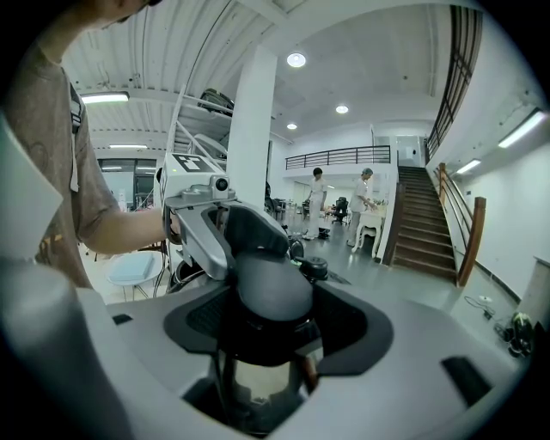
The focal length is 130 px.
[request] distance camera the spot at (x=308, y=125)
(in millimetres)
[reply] 6105 mm
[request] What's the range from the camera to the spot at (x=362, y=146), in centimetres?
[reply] 495.9 cm
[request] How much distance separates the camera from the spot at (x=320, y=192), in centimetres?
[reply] 286.9 cm
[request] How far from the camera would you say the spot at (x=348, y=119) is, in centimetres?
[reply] 492.8 cm
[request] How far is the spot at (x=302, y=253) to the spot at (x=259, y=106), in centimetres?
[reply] 157.5 cm
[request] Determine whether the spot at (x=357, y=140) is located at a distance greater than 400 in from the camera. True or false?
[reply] False
